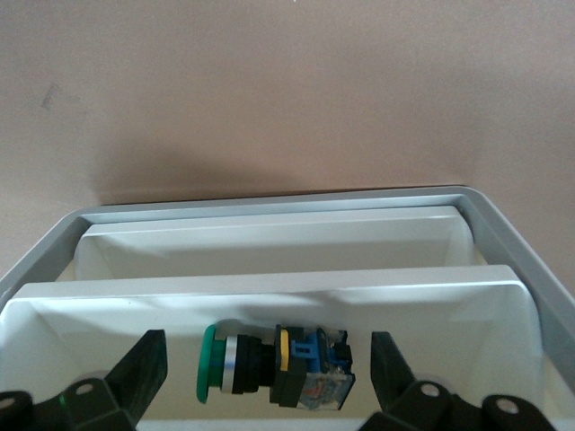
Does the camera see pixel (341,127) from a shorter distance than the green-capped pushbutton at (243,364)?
no

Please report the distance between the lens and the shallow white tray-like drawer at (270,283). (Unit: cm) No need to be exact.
17 cm

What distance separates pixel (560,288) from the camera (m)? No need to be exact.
0.15 m

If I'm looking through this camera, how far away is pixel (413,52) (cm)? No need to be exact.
19 cm

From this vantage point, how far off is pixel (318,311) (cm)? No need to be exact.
18 cm

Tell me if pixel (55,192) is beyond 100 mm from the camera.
yes

